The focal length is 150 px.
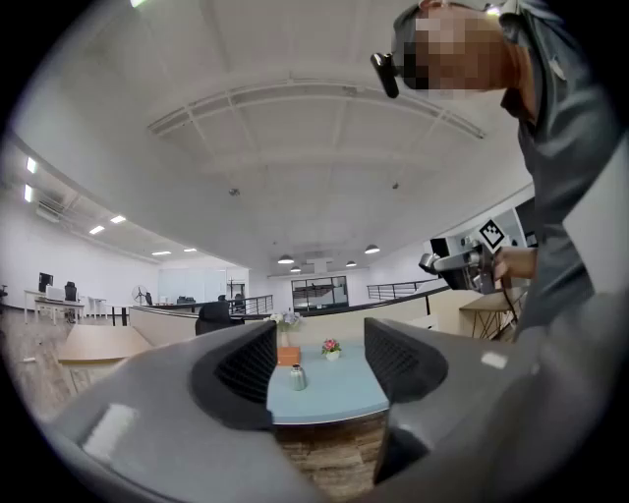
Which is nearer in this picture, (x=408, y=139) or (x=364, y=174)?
(x=408, y=139)

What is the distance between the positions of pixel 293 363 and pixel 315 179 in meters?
3.112

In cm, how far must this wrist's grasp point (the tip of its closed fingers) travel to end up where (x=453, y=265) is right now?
30.5

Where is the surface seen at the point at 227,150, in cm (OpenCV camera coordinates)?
(-154.8, -174.0, 207.6)

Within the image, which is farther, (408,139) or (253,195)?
(253,195)

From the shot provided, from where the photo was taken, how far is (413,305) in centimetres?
123.1

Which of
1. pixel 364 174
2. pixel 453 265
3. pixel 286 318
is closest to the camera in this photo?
pixel 453 265

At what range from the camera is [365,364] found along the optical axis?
0.692 metres

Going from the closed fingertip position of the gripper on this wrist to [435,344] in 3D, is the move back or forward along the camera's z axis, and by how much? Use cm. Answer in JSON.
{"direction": "back", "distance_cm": 6.6}

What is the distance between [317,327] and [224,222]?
3386mm

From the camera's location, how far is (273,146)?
7.203 ft

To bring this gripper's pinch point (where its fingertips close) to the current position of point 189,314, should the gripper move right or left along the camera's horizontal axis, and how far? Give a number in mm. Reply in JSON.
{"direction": "left", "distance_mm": 1229}

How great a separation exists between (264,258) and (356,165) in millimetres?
5212

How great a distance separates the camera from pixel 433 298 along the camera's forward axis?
1.238 metres

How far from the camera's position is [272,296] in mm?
7232

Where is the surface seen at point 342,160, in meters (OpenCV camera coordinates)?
(0.509, -1.714, 2.559)

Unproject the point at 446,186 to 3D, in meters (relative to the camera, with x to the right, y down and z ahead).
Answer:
(3.184, -1.555, 2.736)

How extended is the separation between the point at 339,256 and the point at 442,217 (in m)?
4.536

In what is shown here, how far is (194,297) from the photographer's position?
4560 mm

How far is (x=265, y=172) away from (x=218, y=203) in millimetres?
1368

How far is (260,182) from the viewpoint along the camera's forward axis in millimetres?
2894

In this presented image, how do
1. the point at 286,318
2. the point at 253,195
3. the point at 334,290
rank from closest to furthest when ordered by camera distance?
the point at 286,318 → the point at 253,195 → the point at 334,290

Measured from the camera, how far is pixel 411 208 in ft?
12.618

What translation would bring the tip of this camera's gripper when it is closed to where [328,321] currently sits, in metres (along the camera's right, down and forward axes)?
(0.101, 0.561, 1.072)

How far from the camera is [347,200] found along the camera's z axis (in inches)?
143.01

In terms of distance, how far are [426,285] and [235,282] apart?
6.054 metres

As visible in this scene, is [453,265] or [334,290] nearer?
[453,265]
